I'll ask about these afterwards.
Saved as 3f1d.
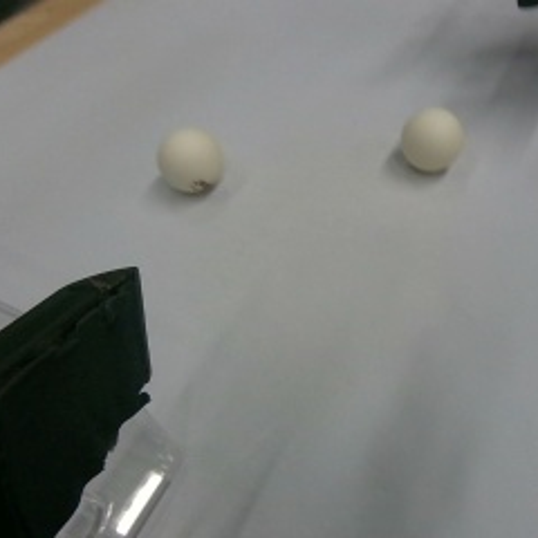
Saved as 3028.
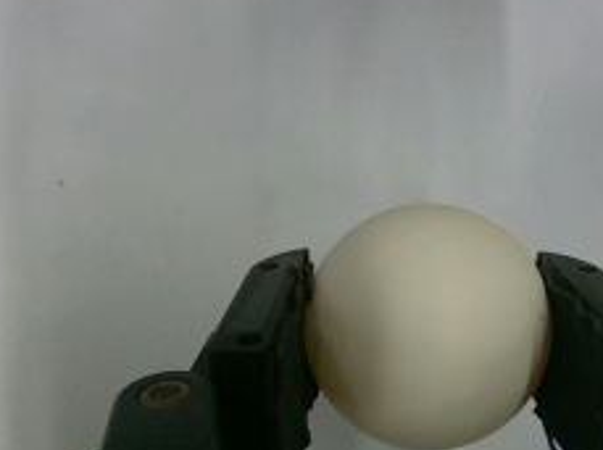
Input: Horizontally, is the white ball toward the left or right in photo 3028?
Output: right
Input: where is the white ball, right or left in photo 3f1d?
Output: right
